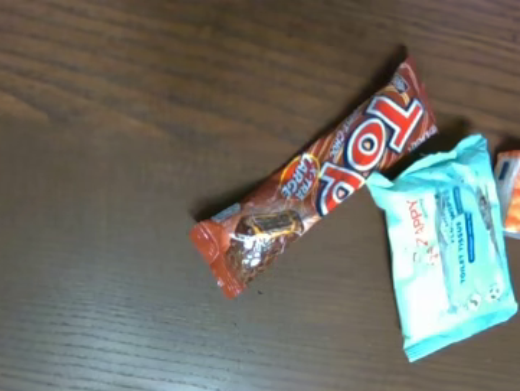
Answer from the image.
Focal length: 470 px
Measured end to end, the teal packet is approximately 12.1 cm.
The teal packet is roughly 6.9 cm across.
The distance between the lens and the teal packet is 27.9 cm.
